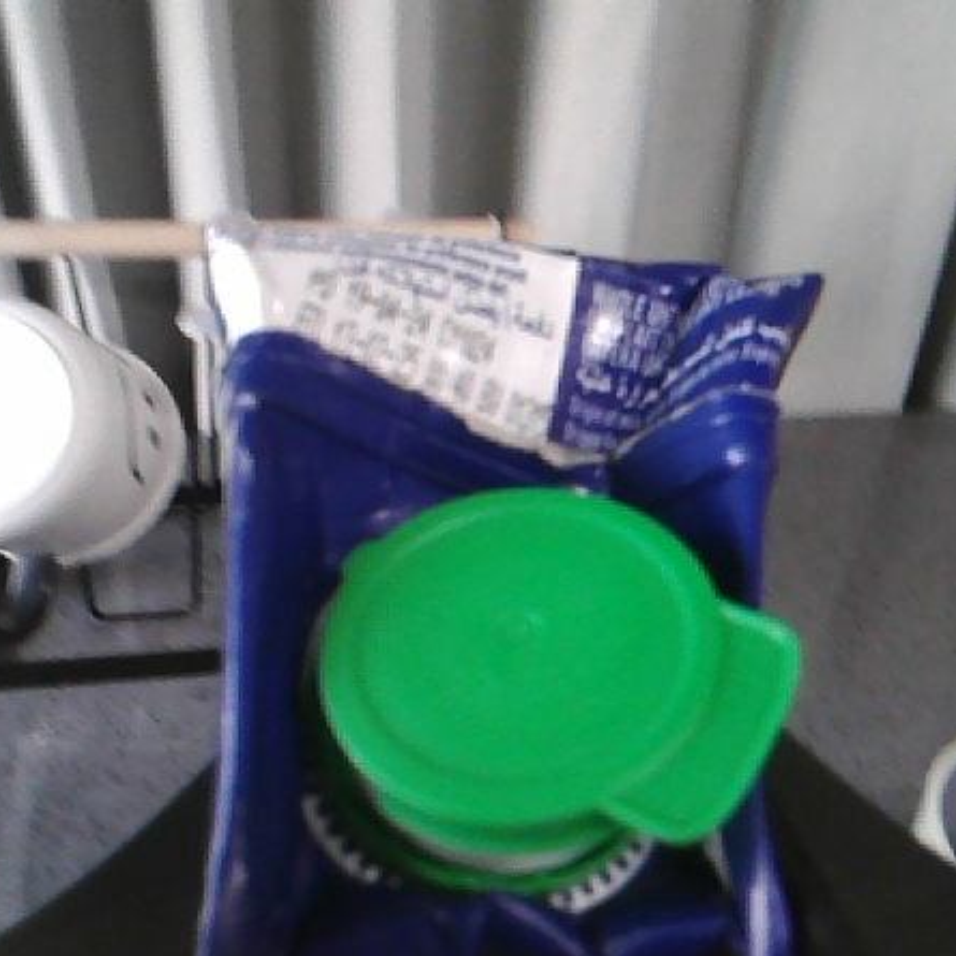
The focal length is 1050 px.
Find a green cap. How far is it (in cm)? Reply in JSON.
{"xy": [546, 686], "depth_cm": 7.2}
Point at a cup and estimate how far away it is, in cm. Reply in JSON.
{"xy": [1, 430], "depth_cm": 34.5}
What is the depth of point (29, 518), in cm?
34.0
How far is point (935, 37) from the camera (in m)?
0.527
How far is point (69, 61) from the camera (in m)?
0.457
